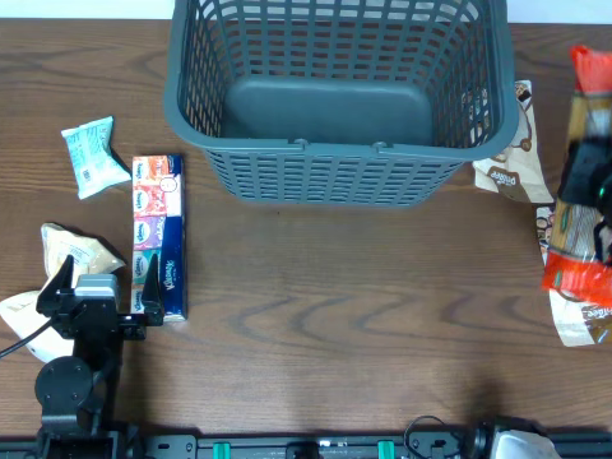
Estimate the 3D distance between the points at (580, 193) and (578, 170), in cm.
2.5
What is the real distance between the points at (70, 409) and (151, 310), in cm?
16.9
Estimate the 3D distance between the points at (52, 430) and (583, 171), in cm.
58.4
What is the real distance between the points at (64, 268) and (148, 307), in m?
0.116
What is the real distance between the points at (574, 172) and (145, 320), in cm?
51.8
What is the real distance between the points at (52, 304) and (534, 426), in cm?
59.8
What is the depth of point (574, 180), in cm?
58.1
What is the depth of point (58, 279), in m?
0.702
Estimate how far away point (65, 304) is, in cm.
68.1
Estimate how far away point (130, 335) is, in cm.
72.3
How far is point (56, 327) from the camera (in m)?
0.688
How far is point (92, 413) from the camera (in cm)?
62.0
